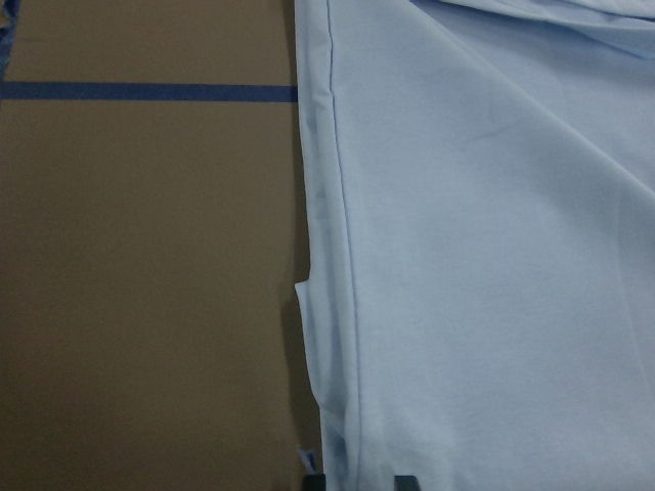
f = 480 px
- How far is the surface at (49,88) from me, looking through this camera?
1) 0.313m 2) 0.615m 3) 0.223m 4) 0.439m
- 3
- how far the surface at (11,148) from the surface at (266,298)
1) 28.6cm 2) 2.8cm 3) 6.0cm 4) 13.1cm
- 4
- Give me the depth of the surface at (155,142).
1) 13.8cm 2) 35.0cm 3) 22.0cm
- 3
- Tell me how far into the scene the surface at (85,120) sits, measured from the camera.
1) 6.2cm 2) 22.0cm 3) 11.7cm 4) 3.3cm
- 2
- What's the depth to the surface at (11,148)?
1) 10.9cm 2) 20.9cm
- 2
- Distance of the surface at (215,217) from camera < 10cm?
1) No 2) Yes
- 1
